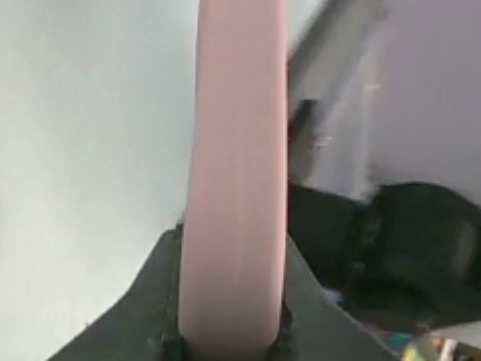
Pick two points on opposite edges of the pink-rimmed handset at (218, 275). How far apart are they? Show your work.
Real size ≈ 1.2 cm
Edges: (179, 273), (281, 280)
Size in pixels = sqrt((281 - 179)^2 + (280 - 273)^2) = 102 px
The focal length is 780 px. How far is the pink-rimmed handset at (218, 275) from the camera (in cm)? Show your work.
Depth = focal length * real size / size in pixels = 780 * 1.2 / 102 = 9.2 cm
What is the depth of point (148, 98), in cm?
34.5
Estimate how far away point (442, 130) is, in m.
0.82
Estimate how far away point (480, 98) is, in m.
0.78
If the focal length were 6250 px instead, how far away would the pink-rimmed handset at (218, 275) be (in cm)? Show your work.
Depth = focal length * real size / size in pixels = 6250 * 1.2 / 102 = 73.5 cm
